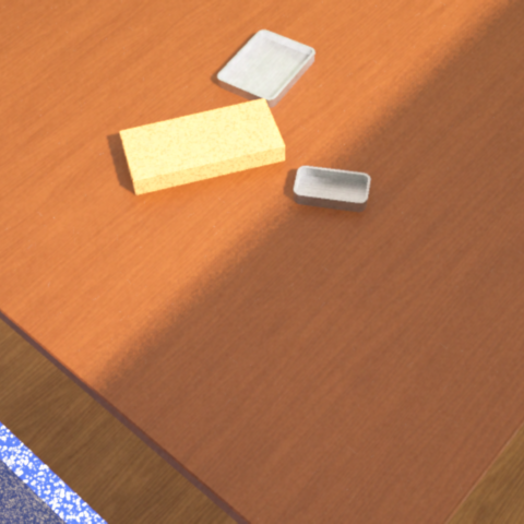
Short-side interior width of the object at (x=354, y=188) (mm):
43 mm
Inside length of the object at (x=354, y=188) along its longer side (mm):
84 mm
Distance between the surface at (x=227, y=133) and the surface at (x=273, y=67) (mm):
165 mm
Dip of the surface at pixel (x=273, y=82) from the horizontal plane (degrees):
0°
